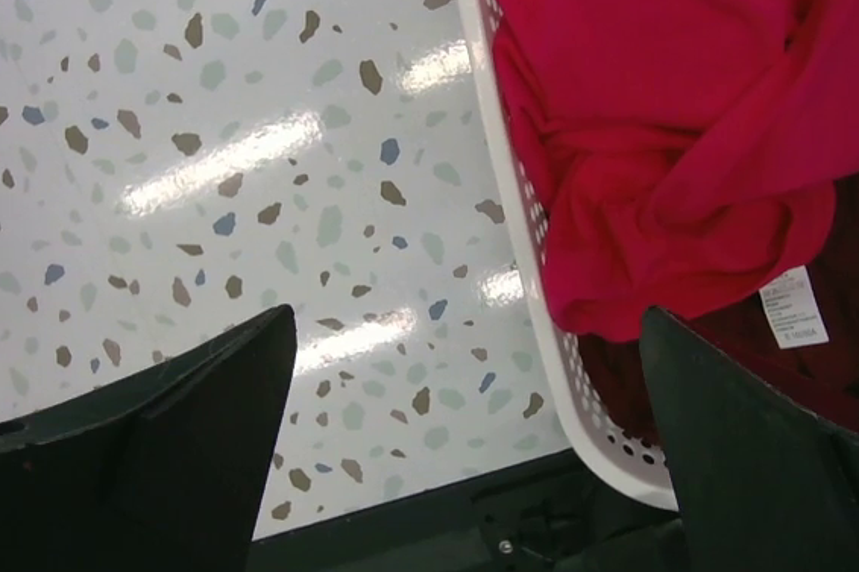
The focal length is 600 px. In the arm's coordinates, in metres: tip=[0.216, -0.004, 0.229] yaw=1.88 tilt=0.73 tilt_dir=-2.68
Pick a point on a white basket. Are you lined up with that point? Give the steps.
White basket: pixel (630, 468)
Where the gripper would land if lowered vertically: (506, 244)
Offset right in the picture ~ 0.065 m
Offset up in the picture ~ -0.116 m
Picture right, in the arm's axes = (cos(yaw), sin(yaw)) = (cos(1.88), sin(1.88)) = (-0.304, 0.953)
Picture up, in the arm's axes = (-sin(yaw), cos(yaw)) = (-0.953, -0.304)
Move = offset right * picture right + offset up * picture up = 0.065 * (-0.304, 0.953) + (-0.116) * (-0.953, -0.304) = (0.091, 0.097) m
Goal = tip + move = (0.216, -0.004) + (0.091, 0.097) = (0.307, 0.093) m
Distance to move = sqrt(0.091**2 + 0.097**2) = 0.133 m
Lined up (within 0.02 m)? 0.133 >= 0.02, so no
